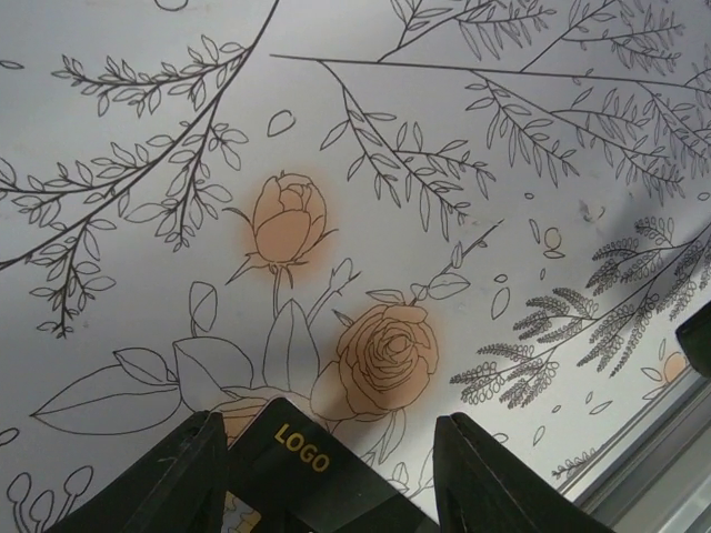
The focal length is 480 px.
**Measure how far the black VIP credit card is from the gripper's fingertips.**
about 0.018 meters

